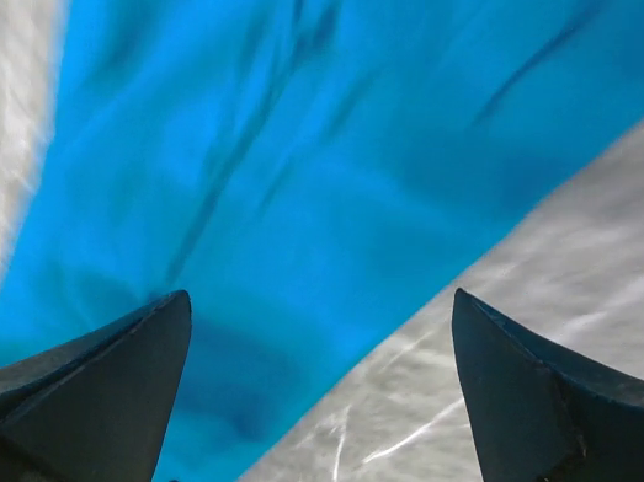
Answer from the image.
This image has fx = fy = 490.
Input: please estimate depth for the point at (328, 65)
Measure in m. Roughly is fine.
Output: Approx. 0.19 metres.
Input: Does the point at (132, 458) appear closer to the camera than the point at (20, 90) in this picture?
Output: Yep.
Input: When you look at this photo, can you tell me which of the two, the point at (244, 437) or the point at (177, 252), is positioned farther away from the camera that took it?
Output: The point at (244, 437).
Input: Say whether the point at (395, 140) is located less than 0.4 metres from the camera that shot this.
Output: Yep.
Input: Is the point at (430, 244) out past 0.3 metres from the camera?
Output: Nope.
